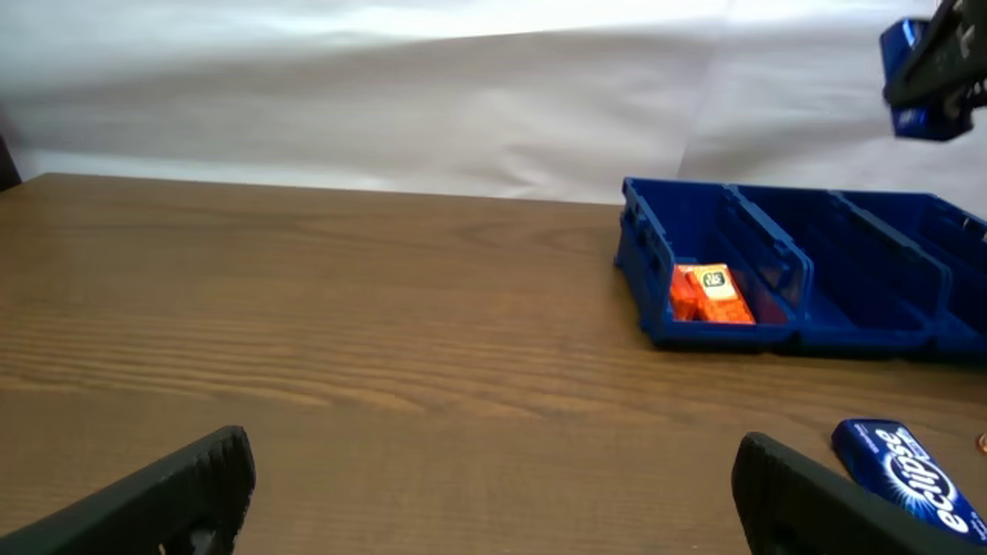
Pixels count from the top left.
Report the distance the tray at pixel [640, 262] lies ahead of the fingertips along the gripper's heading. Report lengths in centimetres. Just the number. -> 31.2
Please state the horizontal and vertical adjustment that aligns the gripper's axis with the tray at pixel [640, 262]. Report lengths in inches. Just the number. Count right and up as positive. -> (4.3, -3.9)
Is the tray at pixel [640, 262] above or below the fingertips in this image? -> above
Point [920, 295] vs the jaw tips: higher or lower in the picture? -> higher
